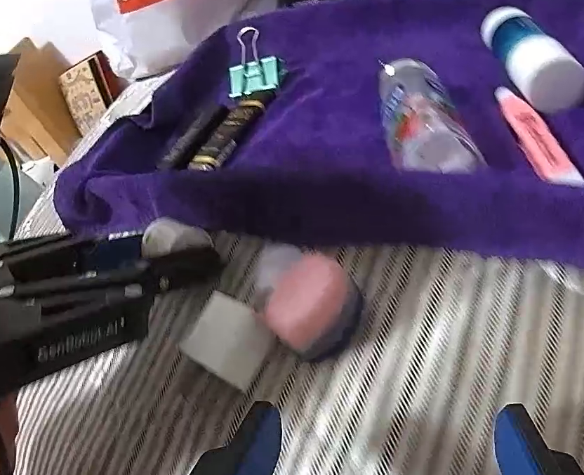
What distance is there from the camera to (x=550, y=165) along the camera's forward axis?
158 mm

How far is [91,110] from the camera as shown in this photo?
2.635 feet

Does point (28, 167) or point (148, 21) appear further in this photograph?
point (28, 167)

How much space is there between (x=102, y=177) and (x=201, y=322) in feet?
0.51

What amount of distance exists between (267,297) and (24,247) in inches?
5.44

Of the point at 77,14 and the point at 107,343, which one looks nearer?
the point at 107,343

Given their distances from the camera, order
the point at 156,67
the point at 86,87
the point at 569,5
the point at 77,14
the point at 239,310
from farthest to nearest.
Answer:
the point at 86,87, the point at 77,14, the point at 156,67, the point at 569,5, the point at 239,310

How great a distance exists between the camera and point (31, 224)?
398 millimetres

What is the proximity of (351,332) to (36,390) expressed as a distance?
0.21m

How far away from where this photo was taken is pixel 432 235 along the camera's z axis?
0.549 ft

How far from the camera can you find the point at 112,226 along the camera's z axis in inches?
11.61

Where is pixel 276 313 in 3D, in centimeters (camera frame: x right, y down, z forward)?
(-0.5, 2.6, 14.8)

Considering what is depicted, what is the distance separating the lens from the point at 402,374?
0.15 m

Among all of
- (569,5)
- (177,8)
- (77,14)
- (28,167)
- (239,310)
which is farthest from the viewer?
(28,167)

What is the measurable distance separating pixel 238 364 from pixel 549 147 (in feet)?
0.53

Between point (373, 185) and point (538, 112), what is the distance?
4.36 inches

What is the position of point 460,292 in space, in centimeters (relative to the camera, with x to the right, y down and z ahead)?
(6.5, 2.1, 15.7)

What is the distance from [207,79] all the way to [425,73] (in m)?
0.22

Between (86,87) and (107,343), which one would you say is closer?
(107,343)

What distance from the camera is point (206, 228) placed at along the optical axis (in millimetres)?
239

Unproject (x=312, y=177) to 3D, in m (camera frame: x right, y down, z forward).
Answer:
(0.008, -0.025, 0.176)

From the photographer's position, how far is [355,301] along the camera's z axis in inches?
6.02

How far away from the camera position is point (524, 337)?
0.440 ft
